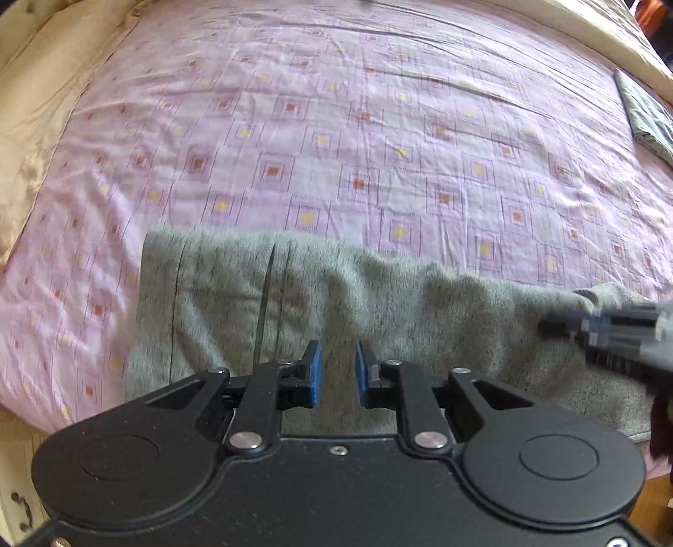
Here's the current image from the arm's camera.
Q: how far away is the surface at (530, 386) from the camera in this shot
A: 23.9 cm or so.
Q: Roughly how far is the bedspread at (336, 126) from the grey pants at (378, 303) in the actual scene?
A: It's about 19.2 cm.
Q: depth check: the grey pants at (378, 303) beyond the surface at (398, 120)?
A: no
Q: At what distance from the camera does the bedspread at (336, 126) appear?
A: Around 30.4 cm.
